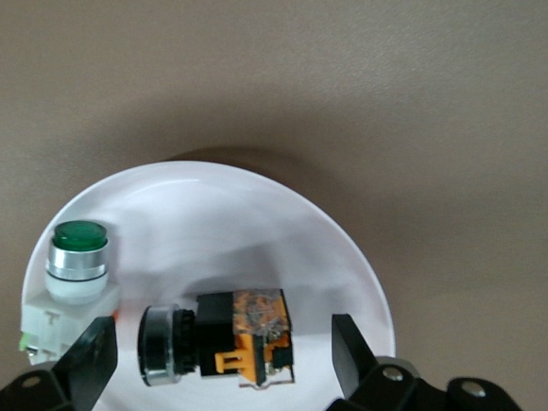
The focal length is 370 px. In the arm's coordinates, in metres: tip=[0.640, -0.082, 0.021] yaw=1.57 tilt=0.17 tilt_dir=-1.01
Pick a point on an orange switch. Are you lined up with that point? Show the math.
Orange switch: at (227, 338)
Where the gripper would land: (223, 321)
Gap right in the image ≈ 0.002 m
Gap up in the image ≈ -0.005 m
Image right, in the arm's axes = (cos(yaw), sin(yaw)) = (cos(1.57), sin(1.57)) = (0.001, 1.000)
Image up, in the arm's axes = (-sin(yaw), cos(yaw)) = (-1.000, 0.001)
Move = gap right × image right + gap up × image up = 0.002 × (0.001, 1.000) + (-0.005) × (-1.000, 0.001) = (0.005, 0.002) m
Target = tip + move = (0.640, -0.082) + (0.005, 0.002) = (0.645, -0.080) m
Length of the move = √(0.005² + 0.002²) = 0.005 m
Lined up (within 0.02 m)? 0.005 < 0.02, so yes
